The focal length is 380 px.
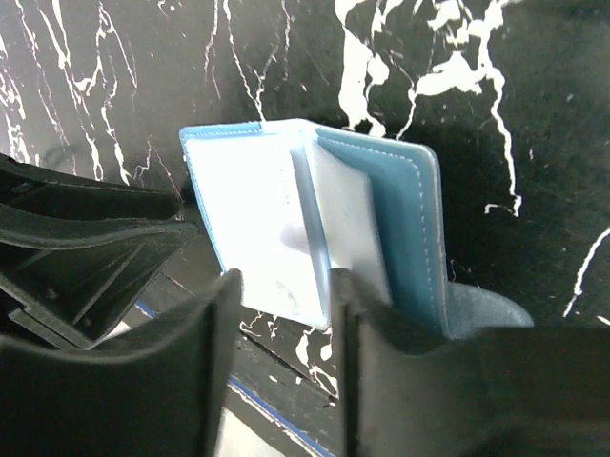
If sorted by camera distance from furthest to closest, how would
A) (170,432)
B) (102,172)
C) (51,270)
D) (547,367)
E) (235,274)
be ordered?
(102,172), (51,270), (235,274), (170,432), (547,367)

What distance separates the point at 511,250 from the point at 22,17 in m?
0.31

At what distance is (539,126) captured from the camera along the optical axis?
0.338 feet

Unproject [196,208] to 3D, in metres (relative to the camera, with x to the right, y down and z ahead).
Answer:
(-0.065, -0.014, 0.222)

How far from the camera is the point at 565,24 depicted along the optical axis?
0.09 metres

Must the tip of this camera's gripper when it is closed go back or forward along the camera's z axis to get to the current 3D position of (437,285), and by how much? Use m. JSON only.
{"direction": "back", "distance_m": 0.034}

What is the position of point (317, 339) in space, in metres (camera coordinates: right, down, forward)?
(0.007, 0.060, 0.210)

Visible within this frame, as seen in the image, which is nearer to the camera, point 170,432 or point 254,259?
point 170,432

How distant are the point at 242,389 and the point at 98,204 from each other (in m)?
0.19

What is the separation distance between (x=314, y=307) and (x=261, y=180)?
6.5cm

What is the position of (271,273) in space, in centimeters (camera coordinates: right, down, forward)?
(-1.7, 2.0, 18.3)

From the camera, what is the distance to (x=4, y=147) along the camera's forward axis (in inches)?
14.79

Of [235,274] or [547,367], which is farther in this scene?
[235,274]

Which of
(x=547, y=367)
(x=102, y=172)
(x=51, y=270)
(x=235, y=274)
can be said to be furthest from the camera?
(x=102, y=172)

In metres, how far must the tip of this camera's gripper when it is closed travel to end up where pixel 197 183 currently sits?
0.07

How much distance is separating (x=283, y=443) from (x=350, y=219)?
245 mm

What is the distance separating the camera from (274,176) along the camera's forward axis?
0.498 feet

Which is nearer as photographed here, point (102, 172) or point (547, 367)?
point (547, 367)

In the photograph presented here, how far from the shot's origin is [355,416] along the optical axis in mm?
84

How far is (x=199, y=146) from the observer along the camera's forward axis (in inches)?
6.67

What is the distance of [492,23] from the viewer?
0.10 meters

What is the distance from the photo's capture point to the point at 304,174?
0.14 metres

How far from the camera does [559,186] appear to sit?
0.11 meters

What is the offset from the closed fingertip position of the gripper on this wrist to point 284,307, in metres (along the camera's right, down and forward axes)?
(-0.003, 0.022, 0.041)

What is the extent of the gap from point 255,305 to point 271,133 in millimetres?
98

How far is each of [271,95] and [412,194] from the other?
0.251 feet

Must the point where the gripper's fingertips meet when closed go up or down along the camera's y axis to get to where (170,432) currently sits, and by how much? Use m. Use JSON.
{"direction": "down", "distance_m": 0.019}
